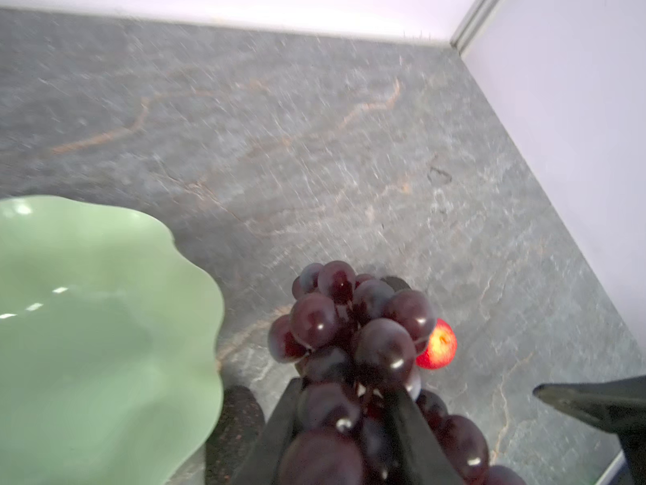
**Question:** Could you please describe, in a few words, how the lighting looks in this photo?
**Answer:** Bright, with some glossy highlights.

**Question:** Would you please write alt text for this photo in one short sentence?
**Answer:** A gripper's view of a bunch of dark grapes beside a pale green scalloped dish on a grey, veined surface.

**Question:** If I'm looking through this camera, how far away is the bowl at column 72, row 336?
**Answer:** Roughly 22.9 centimeters.

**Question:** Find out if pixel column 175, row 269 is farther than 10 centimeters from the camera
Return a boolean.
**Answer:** True

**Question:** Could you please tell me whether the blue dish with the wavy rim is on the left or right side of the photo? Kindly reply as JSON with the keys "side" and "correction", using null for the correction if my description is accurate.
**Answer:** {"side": "left", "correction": "The dish with the wavy rim is light green, not blue."}

